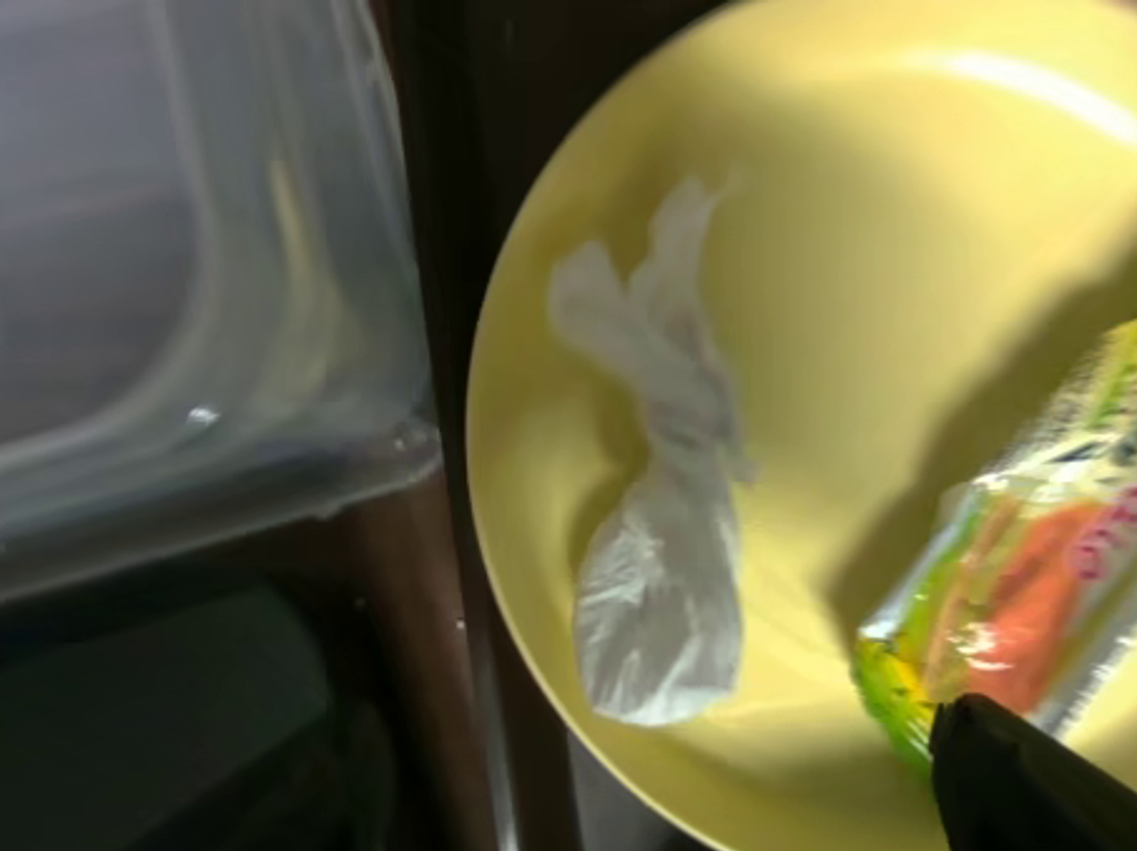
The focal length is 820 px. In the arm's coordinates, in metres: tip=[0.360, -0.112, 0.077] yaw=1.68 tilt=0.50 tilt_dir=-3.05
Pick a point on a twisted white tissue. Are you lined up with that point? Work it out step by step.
Twisted white tissue: pixel (656, 606)
Spot straight below the gripper: (645, 649)
Error right in the image ≈ 0.002 m
Error up in the image ≈ 0.008 m
Image right, in the arm's axes = (cos(yaw), sin(yaw)) = (cos(1.68), sin(1.68)) = (-0.109, 0.994)
Image up, in the arm's axes = (-sin(yaw), cos(yaw)) = (-0.994, -0.109)
Move = error right × image right + error up × image up = 0.002 × (-0.109, 0.994) + 0.008 × (-0.994, -0.109) = (-0.008, 0.001) m
New position = tip + move = (0.360, -0.112) + (-0.008, 0.001) = (0.352, -0.111) m
Length of the move = √((-0.008)² + 0.001²) = 0.008 m
Lined up (within 0.02 m)? 0.008 < 0.02, so yes
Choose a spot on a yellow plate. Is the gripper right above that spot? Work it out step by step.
Yellow plate: pixel (952, 146)
Spot straight below the gripper: (645, 649)
Error right in the image ≈ 0.066 m
Error up in the image ≈ 0.103 m
Image right, in the arm's axes = (cos(yaw), sin(yaw)) = (cos(1.68), sin(1.68)) = (-0.109, 0.994)
Image up, in the arm's axes = (-sin(yaw), cos(yaw)) = (-0.994, -0.109)
Move = error right × image right + error up × image up = 0.066 × (-0.109, 0.994) + 0.103 × (-0.994, -0.109) = (-0.110, 0.054) m
New position = tip + move = (0.360, -0.112) + (-0.110, 0.054) = (0.250, -0.058) m
Length of the move = √((-0.110)² + 0.054²) = 0.123 m
Lined up (within 0.02 m)? 0.123 ≥ 0.02, so no
